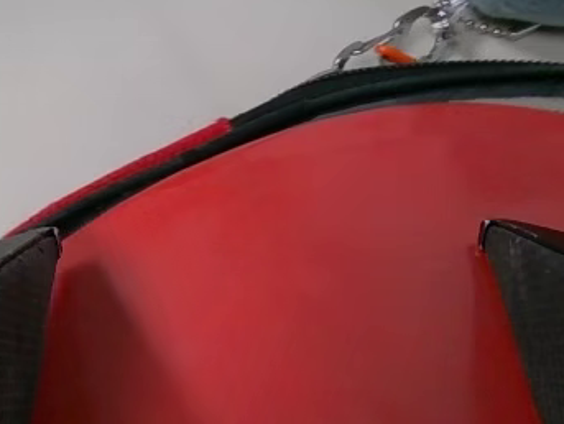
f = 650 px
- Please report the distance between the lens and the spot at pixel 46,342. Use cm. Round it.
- ~9 centimeters
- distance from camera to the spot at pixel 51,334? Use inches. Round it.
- ~4 inches
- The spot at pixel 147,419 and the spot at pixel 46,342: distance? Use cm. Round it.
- ~2 centimeters
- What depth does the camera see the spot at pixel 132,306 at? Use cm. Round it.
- ~10 centimeters
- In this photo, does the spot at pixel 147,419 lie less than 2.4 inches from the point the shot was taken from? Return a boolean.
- false
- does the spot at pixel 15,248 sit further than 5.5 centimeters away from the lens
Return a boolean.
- true
